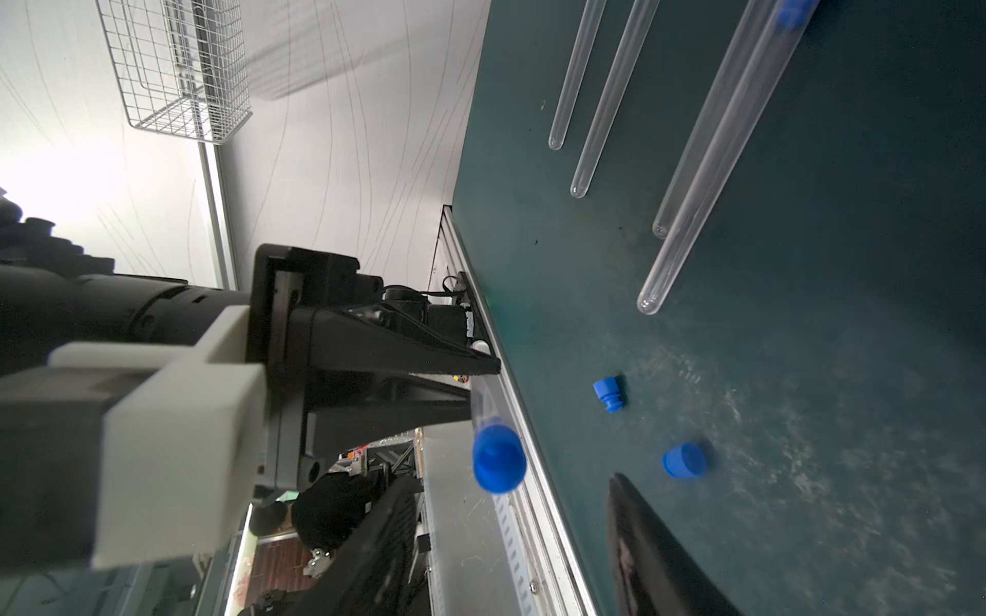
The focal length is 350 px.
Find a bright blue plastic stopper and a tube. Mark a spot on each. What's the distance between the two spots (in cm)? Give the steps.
Bright blue plastic stopper: pixel (686, 465), depth ~ 17.5 cm
Tube: pixel (758, 80), depth ~ 16.7 cm
Offset across the image ~ 18.0 cm
Depth offset = 17.5 - 16.7 = 0.8 cm
Straight-line distance = sqrt(offset across the image**2 + depth offset**2) = sqrt(18.0**2 + 0.8**2) = 18.0 cm
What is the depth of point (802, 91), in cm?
15.2
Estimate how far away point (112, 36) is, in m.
0.44
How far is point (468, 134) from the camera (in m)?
0.60
